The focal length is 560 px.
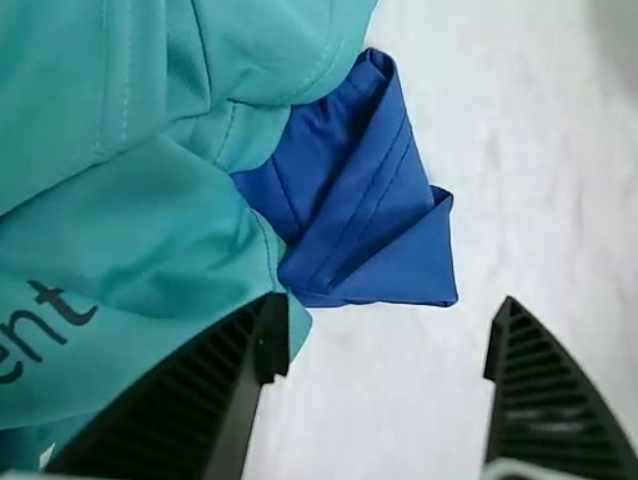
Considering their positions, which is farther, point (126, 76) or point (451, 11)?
point (451, 11)

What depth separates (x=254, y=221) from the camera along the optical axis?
0.187m

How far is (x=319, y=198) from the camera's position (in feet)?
0.644

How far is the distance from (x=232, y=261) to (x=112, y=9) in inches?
2.95

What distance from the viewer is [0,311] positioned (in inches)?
5.28

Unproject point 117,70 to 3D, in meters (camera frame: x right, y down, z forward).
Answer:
(-0.049, -0.041, 0.136)

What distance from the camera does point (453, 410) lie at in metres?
0.239

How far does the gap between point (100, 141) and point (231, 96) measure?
5.1 cm

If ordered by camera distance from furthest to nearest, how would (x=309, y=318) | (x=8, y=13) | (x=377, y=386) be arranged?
(x=377, y=386) > (x=309, y=318) > (x=8, y=13)

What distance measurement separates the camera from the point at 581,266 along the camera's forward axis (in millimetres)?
221

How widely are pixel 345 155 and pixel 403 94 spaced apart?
0.033 metres

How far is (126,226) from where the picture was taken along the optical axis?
5.85 inches

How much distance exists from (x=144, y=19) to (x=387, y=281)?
10.5 centimetres

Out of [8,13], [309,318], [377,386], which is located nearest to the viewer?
[8,13]

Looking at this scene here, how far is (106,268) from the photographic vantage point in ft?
0.483

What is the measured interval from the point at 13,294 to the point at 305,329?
0.262 ft

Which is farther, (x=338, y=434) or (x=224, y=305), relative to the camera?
(x=338, y=434)

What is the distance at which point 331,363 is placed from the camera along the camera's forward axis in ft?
0.771

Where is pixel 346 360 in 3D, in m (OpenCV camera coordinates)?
(0.011, 0.050, 0.235)

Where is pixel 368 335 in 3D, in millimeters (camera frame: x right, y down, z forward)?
(20, 39, 231)

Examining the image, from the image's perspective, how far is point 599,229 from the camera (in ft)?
0.711

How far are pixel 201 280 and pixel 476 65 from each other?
4.82 inches

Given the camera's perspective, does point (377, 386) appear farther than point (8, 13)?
Yes
